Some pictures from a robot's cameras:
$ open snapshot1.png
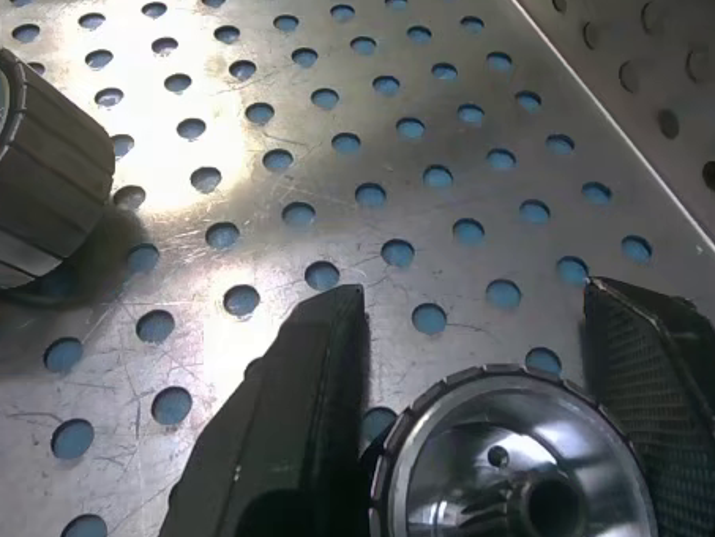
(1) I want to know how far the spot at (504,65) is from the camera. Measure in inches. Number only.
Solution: 6.3
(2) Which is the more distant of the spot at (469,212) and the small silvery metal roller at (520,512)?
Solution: spot at (469,212)
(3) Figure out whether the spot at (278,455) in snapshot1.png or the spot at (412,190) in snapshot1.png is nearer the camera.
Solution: spot at (278,455) in snapshot1.png
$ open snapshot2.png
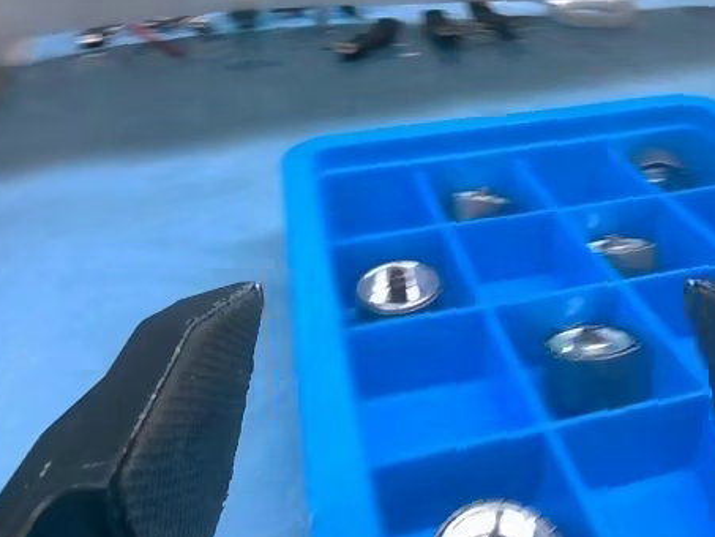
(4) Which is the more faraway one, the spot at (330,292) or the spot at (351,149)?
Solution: spot at (351,149)
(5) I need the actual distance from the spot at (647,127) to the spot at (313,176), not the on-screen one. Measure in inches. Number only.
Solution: 7.0
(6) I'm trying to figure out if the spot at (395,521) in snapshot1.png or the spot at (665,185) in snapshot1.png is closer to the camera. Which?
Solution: spot at (395,521) in snapshot1.png
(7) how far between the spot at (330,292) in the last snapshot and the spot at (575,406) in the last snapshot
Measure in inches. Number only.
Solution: 3.7
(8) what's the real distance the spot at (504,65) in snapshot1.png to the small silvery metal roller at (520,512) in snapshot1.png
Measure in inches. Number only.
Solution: 4.7
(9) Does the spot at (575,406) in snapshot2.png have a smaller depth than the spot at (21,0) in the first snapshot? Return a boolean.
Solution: False
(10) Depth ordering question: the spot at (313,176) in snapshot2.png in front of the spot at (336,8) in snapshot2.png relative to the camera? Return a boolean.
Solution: True
